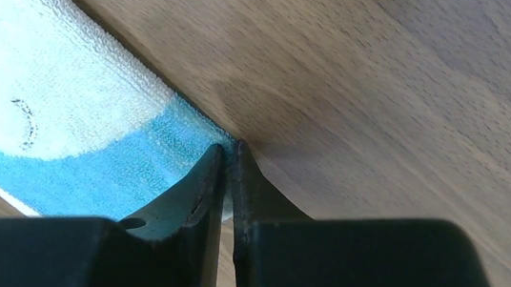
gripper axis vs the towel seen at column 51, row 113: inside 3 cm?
no

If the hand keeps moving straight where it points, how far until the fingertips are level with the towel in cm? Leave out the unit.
1.2

